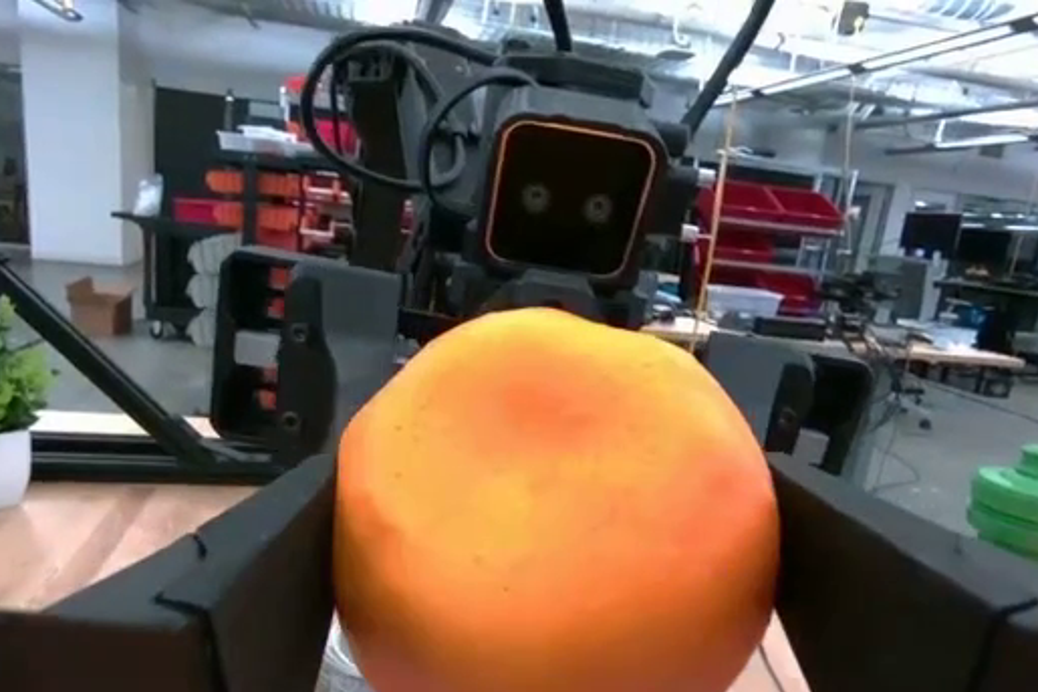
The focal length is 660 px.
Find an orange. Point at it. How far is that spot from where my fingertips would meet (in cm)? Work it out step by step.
Where the fingertips would meet: at (545, 481), depth ≈ 10.9 cm
Orange: at (555, 511), depth ≈ 8.1 cm
Forward = object depth − fingertip depth = 8.1 − 10.9 = -2.8 cm
Right of the fingertips ≈ -0.2 cm
Down from the fingertips ≈ -0.1 cm
Straight-line distance = √(forward² + right² + down²) = √((-2.8)² + (-0.2)² + (-0.1)²) = 2.8 cm
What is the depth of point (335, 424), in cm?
16.5
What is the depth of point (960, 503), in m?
2.792
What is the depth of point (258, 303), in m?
0.196
